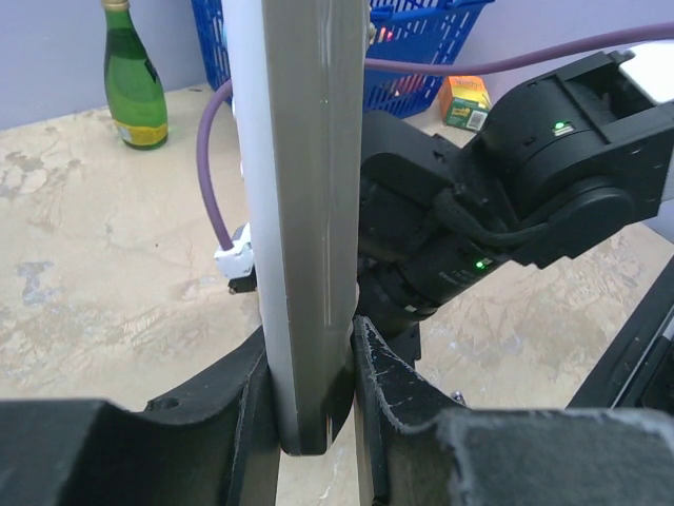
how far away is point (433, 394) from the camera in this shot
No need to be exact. Around 8 centimetres.
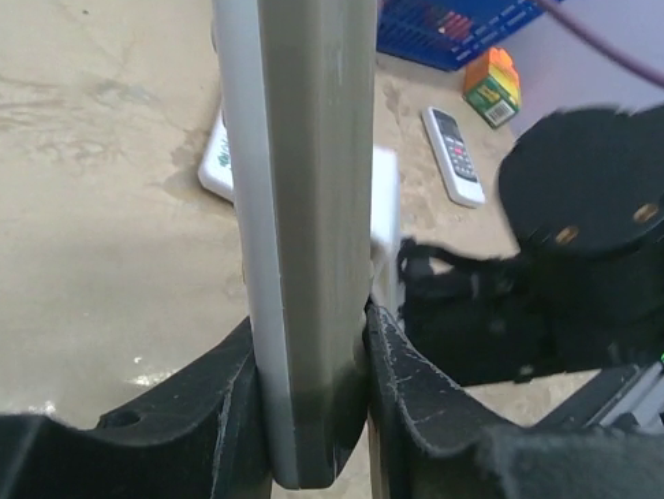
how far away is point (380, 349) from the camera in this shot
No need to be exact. Around 11 centimetres.
